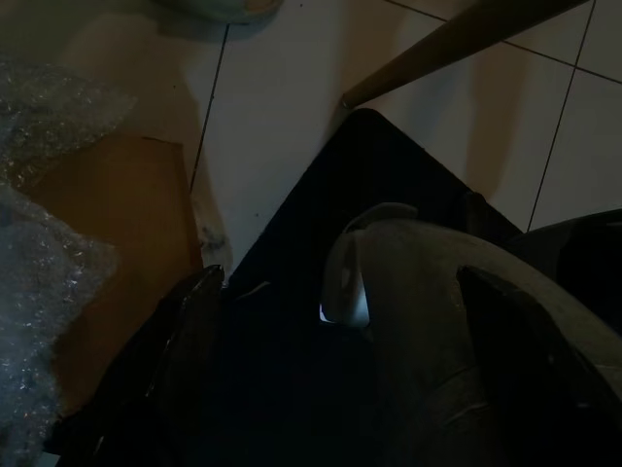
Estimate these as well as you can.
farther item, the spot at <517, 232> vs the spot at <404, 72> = The spot at <517, 232>.
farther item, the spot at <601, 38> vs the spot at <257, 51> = The spot at <601, 38>.
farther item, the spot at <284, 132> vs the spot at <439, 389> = The spot at <284, 132>.
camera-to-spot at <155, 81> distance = 55.0 cm.
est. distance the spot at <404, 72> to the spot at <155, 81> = 33.7 cm.
